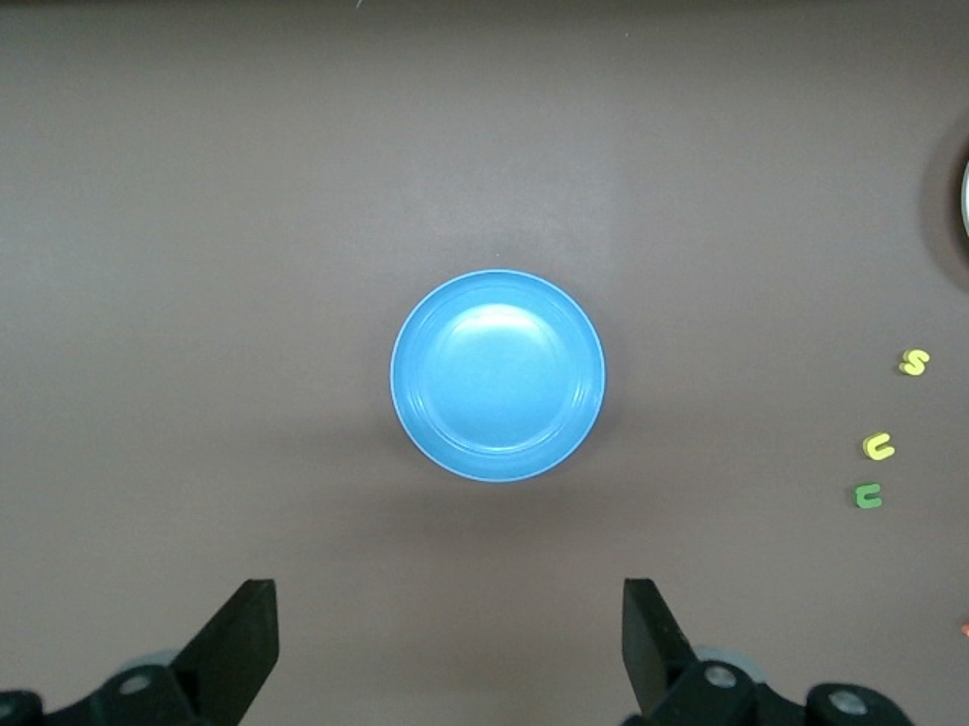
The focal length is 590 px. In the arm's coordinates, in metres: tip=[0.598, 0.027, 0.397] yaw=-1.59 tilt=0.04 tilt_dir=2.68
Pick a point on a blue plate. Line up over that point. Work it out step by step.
Blue plate: pixel (495, 363)
Spot straight below the gripper: (486, 381)
Gap right in the picture: about 0.009 m
Gap up in the picture: about 0.016 m
Picture right, in the arm's axes = (cos(yaw), sin(yaw)) = (cos(-1.59), sin(-1.59)) = (-0.019, -1.000)
Picture up, in the arm's axes = (-sin(yaw), cos(yaw)) = (1.000, -0.019)
Move = gap right * picture right + gap up * picture up = 0.009 * (-0.019, -1.000) + 0.016 * (1.000, -0.019) = (0.016, -0.009) m
Goal = tip + move = (0.598, 0.027) + (0.016, -0.009) = (0.614, 0.018) m
Distance to move = sqrt(0.016^2 + (-0.009)^2) = 0.018 m
Already lined up (within 0.02 m)? 0.018 < 0.02, so yes
